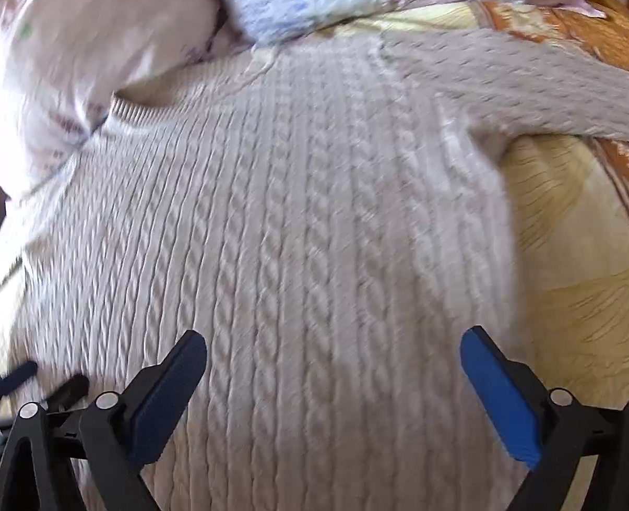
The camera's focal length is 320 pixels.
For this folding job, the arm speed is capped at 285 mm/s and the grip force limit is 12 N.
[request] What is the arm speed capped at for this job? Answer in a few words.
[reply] 285 mm/s
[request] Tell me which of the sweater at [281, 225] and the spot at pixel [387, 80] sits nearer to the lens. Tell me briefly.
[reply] The sweater at [281, 225] is closer.
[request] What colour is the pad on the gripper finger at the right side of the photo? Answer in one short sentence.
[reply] The pad is blue.
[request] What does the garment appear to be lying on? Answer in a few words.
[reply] A bed with patterned bedding
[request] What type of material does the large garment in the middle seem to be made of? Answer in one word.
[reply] Knit
